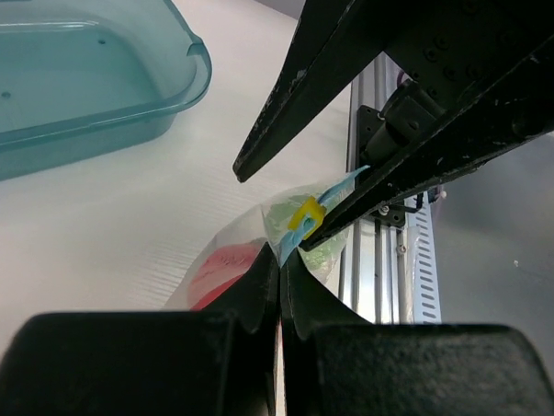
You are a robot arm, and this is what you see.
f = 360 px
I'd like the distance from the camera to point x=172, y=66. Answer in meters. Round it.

0.40 meters

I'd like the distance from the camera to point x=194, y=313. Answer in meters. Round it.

0.03 meters

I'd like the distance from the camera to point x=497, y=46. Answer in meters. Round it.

0.10 meters

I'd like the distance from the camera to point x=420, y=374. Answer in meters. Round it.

0.03 meters

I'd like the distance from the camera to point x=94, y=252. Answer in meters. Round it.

0.32 meters

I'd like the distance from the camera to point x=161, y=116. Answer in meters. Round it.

0.32 meters

